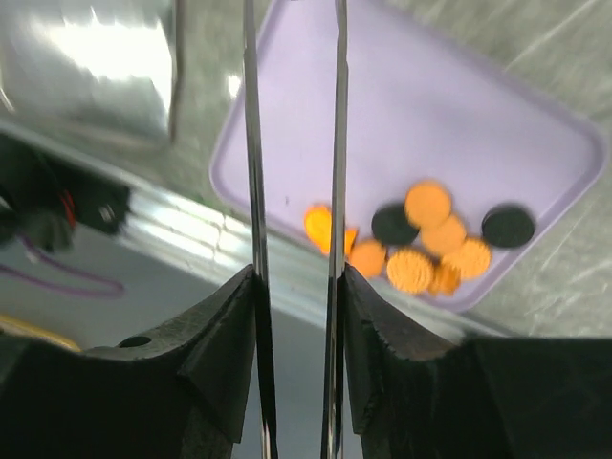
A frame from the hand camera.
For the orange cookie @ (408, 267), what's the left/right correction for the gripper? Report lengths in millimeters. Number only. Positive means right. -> 99
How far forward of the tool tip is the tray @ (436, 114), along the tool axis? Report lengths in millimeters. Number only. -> 200
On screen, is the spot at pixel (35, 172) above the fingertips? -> yes
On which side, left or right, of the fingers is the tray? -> right
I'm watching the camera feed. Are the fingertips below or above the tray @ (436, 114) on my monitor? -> below
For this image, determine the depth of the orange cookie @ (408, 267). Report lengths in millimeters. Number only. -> 374
